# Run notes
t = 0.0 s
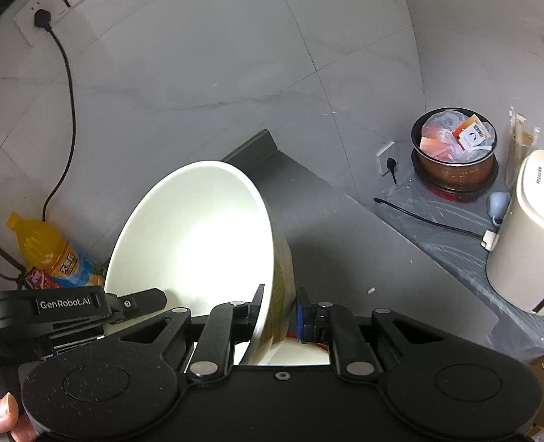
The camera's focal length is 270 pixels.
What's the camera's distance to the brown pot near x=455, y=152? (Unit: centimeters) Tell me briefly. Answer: The estimated depth of the brown pot near x=455, y=152 from the camera is 48.6 cm.
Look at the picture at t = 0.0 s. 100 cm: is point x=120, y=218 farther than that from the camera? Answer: no
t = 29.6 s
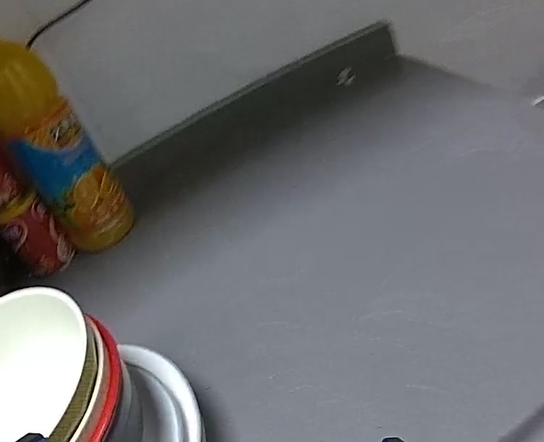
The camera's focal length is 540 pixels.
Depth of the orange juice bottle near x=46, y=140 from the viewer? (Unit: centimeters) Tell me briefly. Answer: In this image, the depth of the orange juice bottle near x=46, y=140 is roughly 49.8 cm.
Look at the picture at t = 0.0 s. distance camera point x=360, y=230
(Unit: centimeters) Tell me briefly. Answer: From the lens, point x=360, y=230 is about 34.2 cm away.
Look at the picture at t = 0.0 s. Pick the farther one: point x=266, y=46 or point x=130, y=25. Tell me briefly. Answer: Of point x=266, y=46 and point x=130, y=25, the camera is farther from point x=266, y=46.
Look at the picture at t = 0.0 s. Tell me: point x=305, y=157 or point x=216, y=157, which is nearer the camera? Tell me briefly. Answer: For point x=305, y=157 versus point x=216, y=157, closer to the camera is point x=216, y=157.
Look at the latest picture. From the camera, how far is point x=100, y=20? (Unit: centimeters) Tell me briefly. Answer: Along the camera's viewing axis, point x=100, y=20 is 55.8 cm out.
